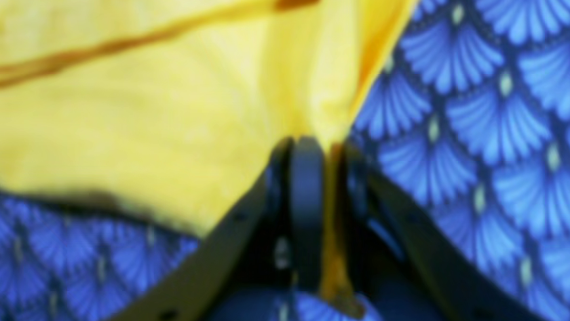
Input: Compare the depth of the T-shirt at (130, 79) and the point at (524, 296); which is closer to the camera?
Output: the point at (524, 296)
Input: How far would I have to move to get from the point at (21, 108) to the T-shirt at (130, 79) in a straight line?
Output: 0.048 metres
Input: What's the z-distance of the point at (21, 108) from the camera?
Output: 0.157 metres
